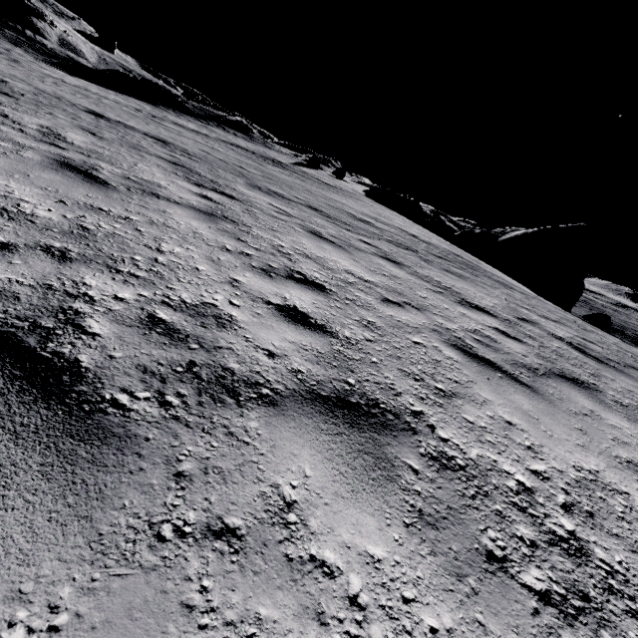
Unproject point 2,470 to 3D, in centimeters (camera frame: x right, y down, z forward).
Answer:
(-107, 51, 108)

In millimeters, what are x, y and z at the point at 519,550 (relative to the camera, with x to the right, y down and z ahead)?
(1009, 1164, 1603)

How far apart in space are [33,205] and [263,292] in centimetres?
221

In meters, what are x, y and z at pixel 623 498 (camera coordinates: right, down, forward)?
(2.27, 1.34, 2.37)

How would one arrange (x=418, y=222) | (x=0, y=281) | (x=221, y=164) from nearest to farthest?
(x=0, y=281)
(x=221, y=164)
(x=418, y=222)

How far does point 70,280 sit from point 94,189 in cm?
247

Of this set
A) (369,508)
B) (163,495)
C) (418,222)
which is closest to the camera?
(163,495)

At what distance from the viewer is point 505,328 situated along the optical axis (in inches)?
225

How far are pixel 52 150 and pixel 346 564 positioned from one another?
642cm

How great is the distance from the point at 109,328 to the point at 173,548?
1.32 meters

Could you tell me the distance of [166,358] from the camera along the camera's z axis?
1848mm

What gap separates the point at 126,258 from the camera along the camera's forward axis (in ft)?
8.87

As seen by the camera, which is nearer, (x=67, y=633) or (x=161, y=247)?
(x=67, y=633)

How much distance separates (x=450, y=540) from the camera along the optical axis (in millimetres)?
1501

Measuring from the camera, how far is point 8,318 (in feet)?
5.46

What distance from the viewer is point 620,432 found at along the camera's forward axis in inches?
138

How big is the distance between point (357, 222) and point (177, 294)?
963 centimetres

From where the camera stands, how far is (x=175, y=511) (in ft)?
3.84

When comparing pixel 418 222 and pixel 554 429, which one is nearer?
pixel 554 429

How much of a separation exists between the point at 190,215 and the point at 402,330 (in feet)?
10.8

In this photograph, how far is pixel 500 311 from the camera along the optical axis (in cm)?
687

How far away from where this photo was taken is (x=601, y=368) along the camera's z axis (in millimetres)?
5715

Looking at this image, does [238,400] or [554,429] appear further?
[554,429]
